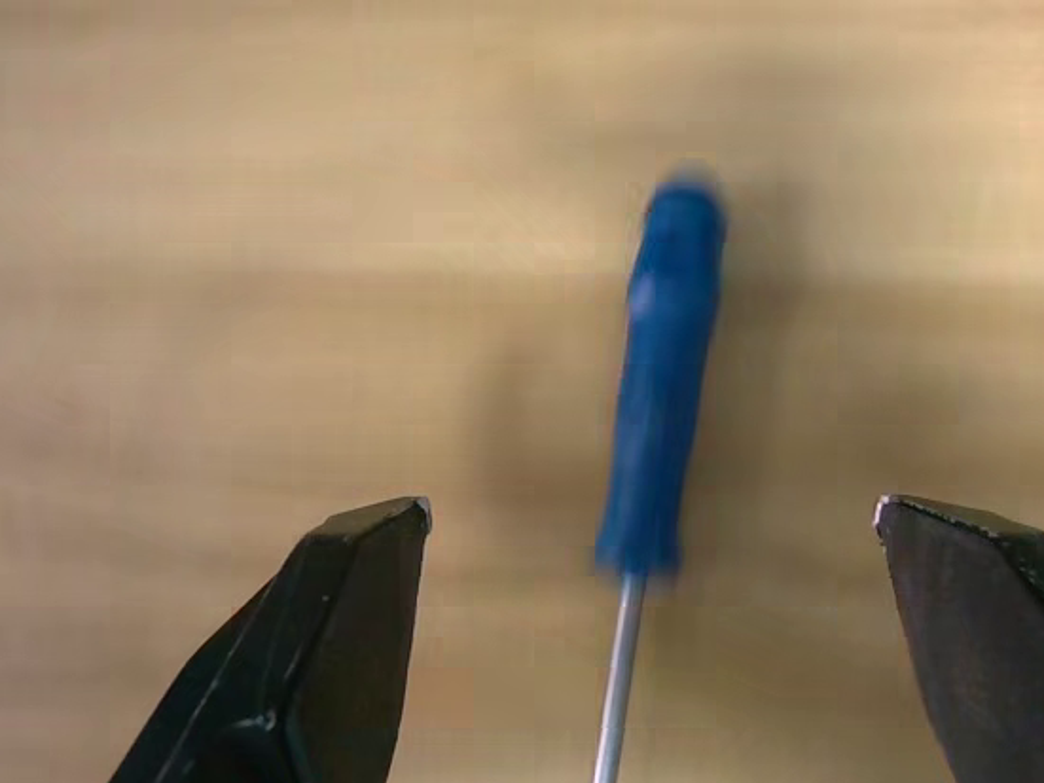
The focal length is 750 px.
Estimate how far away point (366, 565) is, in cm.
7.9
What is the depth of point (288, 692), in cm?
6.3
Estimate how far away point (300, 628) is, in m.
0.067
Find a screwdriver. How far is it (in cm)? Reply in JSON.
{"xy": [677, 270], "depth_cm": 15.3}
